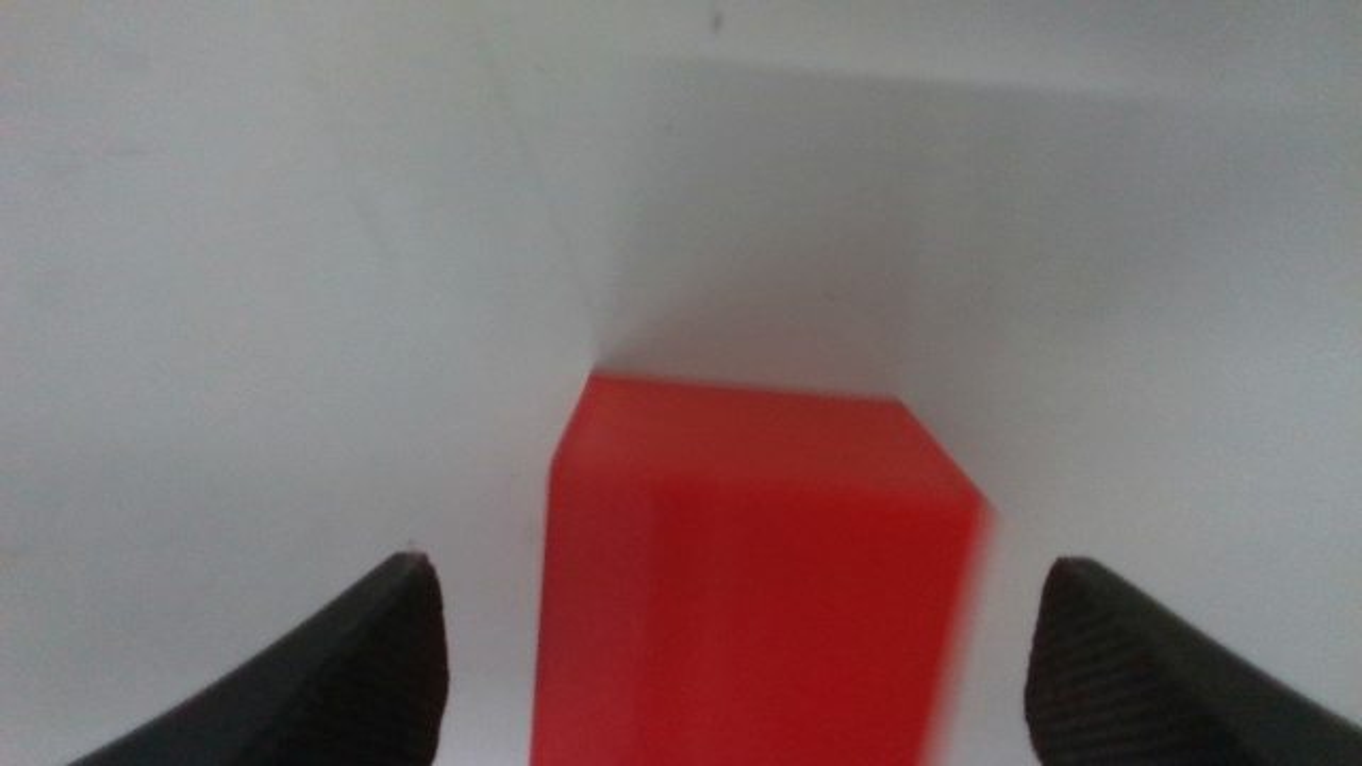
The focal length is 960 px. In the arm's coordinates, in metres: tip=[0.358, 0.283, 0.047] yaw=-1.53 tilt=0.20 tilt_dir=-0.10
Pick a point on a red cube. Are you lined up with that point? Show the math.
Red cube: pixel (758, 564)
Where the gripper would land: (726, 647)
Offset right in the image ≈ 0.003 m
Offset up in the image ≈ 0.012 m
Image right, in the arm's axes = (cos(yaw), sin(yaw)) = (cos(-1.53), sin(-1.53)) = (0.041, -0.999)
Image up, in the arm's axes = (-sin(yaw), cos(yaw)) = (0.999, 0.041)
Move = offset right × image right + offset up × image up = 0.003 × (0.041, -0.999) + 0.012 × (0.999, 0.041) = (0.012, -0.003) m
Goal = tip + move = (0.358, 0.283) + (0.012, -0.003) = (0.370, 0.280) m
Distance to move = √(0.012² + (-0.003)²) = 0.012 m
Lined up (within 0.02 m)? 0.012 < 0.02, so yes
